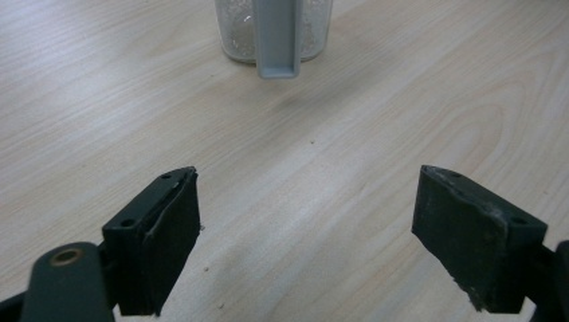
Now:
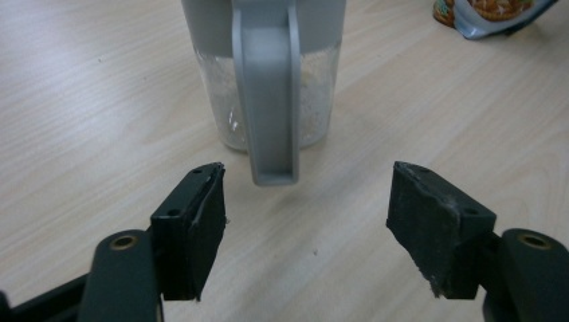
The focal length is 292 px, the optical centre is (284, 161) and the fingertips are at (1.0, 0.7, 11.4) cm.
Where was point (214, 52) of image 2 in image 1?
out of view
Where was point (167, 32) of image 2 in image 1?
out of view
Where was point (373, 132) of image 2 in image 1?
[368, 50]
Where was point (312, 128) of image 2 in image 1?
[310, 44]
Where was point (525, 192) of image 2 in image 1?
[502, 101]
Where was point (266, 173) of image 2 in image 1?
[270, 67]
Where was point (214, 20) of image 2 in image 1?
out of view
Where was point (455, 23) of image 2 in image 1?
out of view
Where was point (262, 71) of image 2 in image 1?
out of view
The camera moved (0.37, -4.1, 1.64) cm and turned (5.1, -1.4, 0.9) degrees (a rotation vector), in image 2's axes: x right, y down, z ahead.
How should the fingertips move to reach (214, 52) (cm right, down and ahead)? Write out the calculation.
Same point in image 1: out of view, so can't triangulate
Estimated depth ≈ 13.4 cm
Right of the camera = (x - centre x) × depth / focal length = (214 - 284) × 13.4 / 292 = -3.2 cm
Down from the camera = (y - centre y) × depth / focal length = (52 - 161) × 13.4 / 292 = -5.0 cm
From the fingertips = (right, down, depth) - fingertips = (-3.2, -5.0, 13.4) - (1.0, 0.7, 11.4) = (-4.2, -5.7, 2.0) cm
Is that point where the fingertips would close? no
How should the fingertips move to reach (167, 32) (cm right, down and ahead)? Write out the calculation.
Same point in image 1: out of view, so can't triangulate
Estimated depth ≈ 28.0 cm
Right of the camera ≈ -11.4 cm
Down from the camera ≈ -12.4 cm
From the fingertips = (right, down, depth) - fingertips = (-11.4, -12.4, 28.0) - (1.0, 0.7, 11.4) = (-12.4, -13.1, 16.6) cm
Is that point where the fingertips would close? no
